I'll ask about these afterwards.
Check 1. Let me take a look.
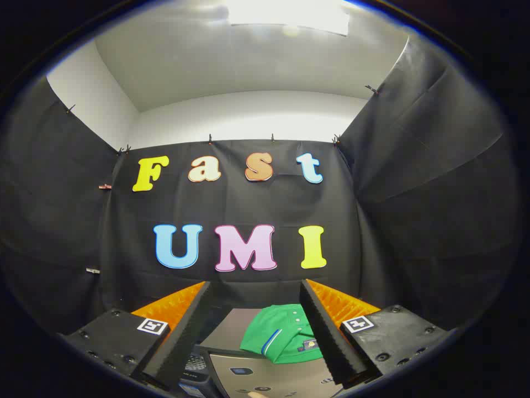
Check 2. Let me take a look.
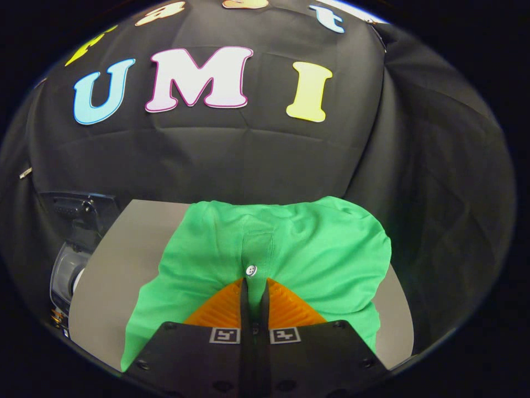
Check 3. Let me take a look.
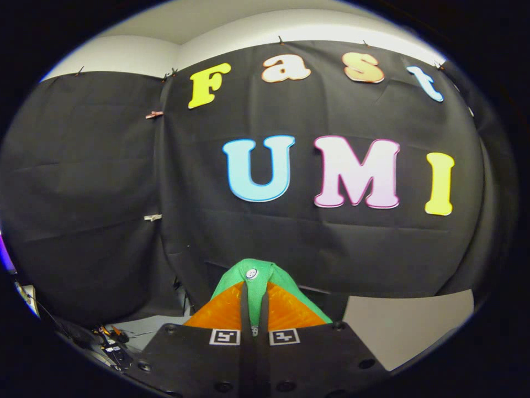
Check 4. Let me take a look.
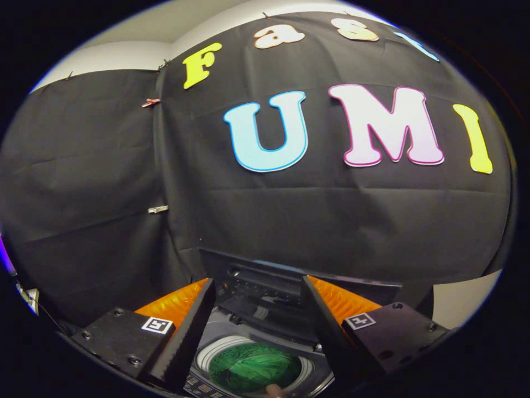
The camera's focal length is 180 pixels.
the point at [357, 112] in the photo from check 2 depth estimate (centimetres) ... 56.0
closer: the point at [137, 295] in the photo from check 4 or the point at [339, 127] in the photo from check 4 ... point at [339, 127] in the photo from check 4
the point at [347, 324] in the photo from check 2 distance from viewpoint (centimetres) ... 6.1
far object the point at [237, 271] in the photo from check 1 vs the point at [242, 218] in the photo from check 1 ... point at [242, 218] in the photo from check 1
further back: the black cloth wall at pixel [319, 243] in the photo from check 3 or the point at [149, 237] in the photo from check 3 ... point at [149, 237] in the photo from check 3
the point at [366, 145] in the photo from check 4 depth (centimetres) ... 45.7
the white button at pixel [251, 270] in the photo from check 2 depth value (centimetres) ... 14.2
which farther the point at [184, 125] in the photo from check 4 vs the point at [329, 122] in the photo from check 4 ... point at [184, 125] in the photo from check 4
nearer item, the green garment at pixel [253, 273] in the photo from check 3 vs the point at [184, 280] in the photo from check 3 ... green garment at pixel [253, 273] in the photo from check 3
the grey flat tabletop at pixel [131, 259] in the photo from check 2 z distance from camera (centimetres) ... 15.5
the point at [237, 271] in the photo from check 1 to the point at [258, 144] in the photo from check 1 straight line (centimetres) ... 107.4
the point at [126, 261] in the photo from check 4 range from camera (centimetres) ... 66.3
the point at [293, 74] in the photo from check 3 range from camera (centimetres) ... 65.3
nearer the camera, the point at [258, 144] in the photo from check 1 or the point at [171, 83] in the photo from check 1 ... point at [258, 144] in the photo from check 1
